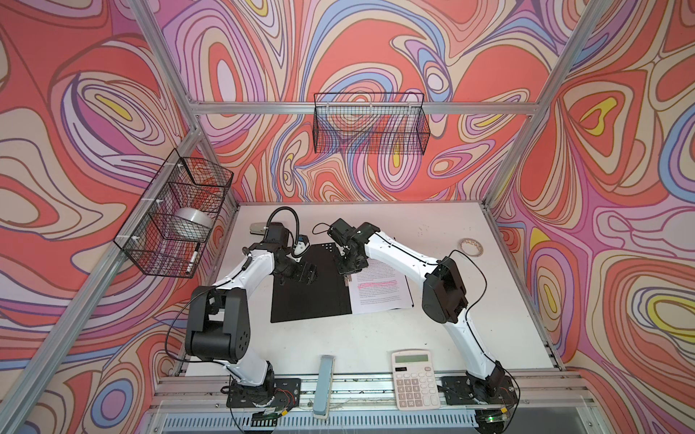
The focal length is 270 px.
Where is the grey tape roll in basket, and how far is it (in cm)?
(205, 220), 75.0 cm
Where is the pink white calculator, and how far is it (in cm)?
(416, 387), 73.7 cm
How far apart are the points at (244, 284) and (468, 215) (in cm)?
103.6
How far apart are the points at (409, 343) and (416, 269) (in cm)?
38.0
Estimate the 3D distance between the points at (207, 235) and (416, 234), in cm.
78.2
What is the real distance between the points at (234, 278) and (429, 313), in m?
0.431
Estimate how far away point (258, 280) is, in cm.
59.0
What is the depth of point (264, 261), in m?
0.617
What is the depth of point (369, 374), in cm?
78.0
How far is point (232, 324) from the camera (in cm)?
45.8
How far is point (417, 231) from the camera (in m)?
1.137
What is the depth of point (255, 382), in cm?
61.1
